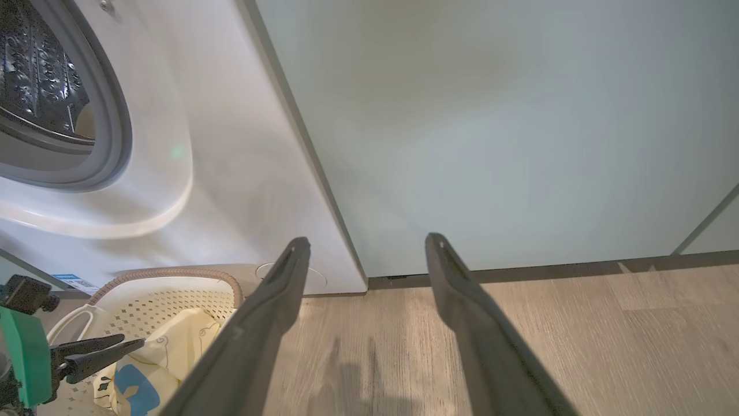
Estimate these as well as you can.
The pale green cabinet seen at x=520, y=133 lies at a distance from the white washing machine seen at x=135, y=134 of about 36.5 cm.
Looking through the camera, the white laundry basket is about 48.1 cm away.
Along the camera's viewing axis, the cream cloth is 37.8 cm out.
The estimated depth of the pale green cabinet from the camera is 23.4 cm.
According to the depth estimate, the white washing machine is 27.4 cm from the camera.
